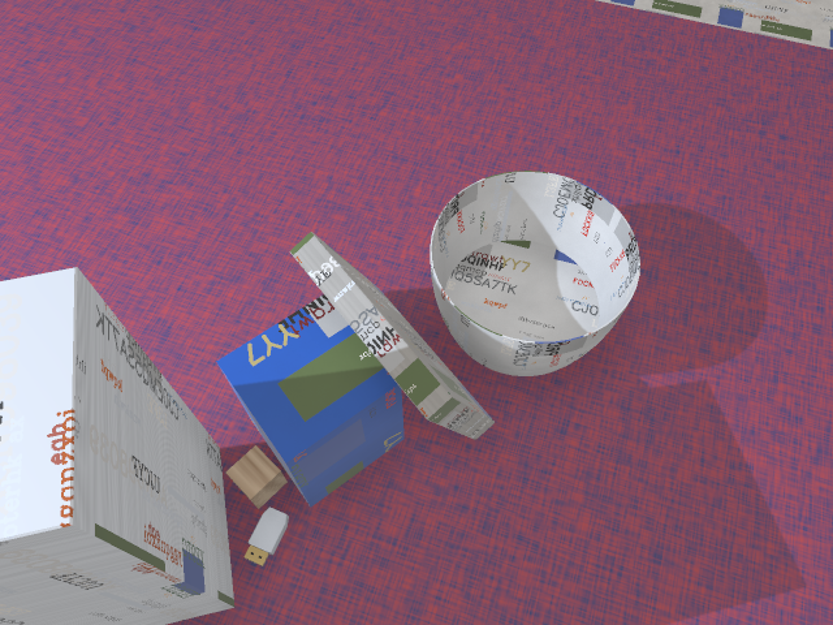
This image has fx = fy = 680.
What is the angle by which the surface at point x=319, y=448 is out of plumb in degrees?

1 deg.

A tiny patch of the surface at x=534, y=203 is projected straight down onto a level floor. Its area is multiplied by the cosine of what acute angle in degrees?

83 deg.

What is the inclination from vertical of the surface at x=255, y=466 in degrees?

90 deg.

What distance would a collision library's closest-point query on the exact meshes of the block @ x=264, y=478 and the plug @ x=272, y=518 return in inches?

0.3 in.

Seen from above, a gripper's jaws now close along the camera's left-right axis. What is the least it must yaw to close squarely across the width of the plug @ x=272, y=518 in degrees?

23 deg.

